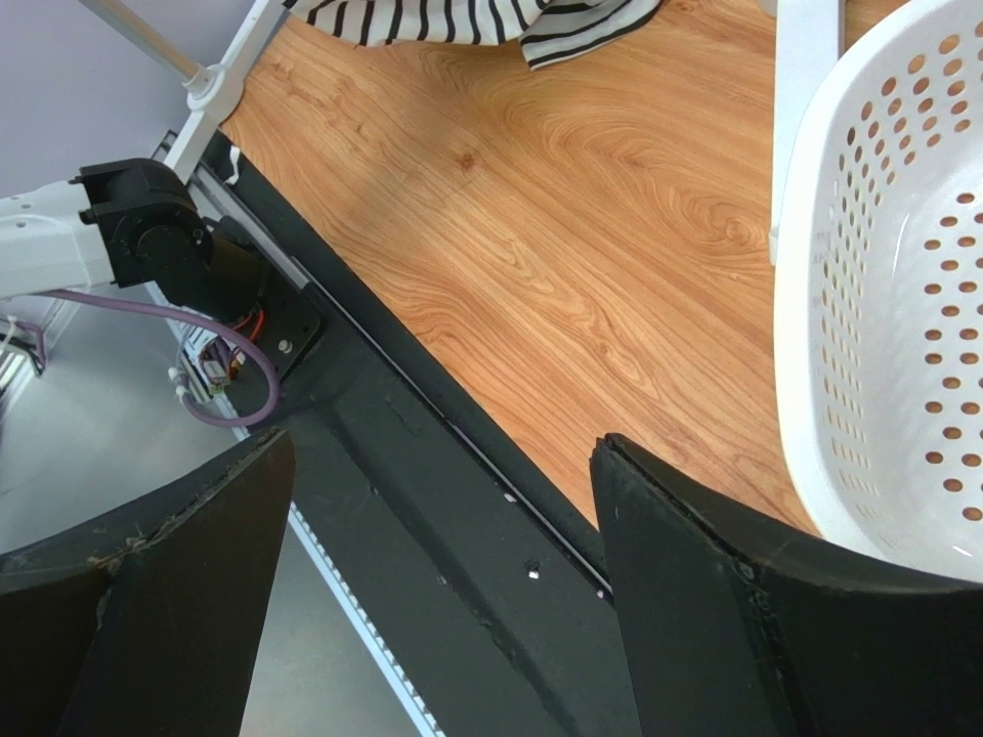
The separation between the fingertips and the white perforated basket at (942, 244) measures twenty-seven centimetres.
